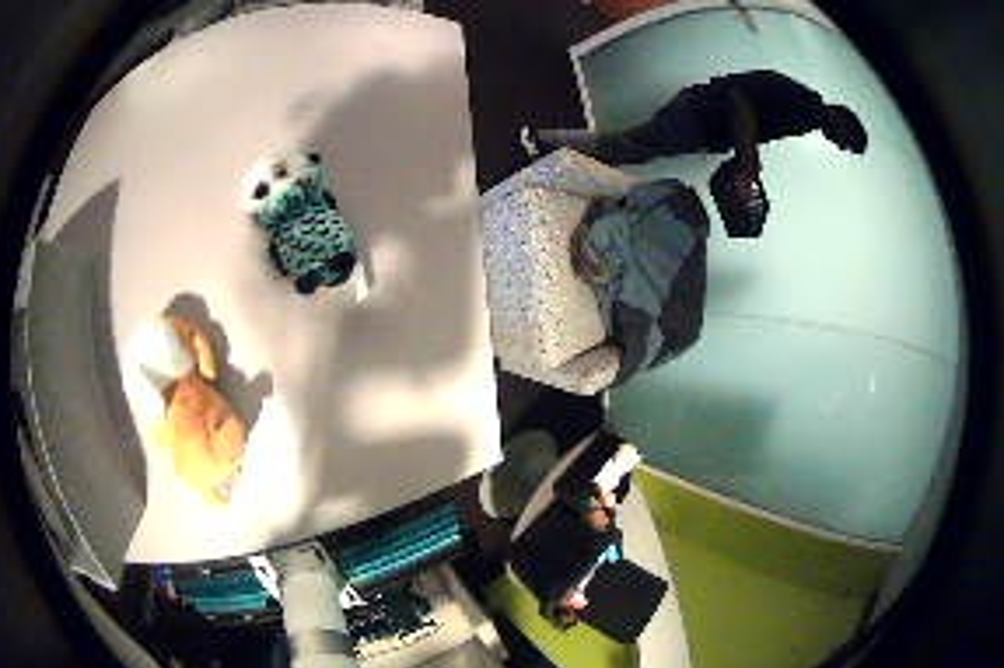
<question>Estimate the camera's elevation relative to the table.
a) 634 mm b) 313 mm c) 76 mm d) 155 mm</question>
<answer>b</answer>
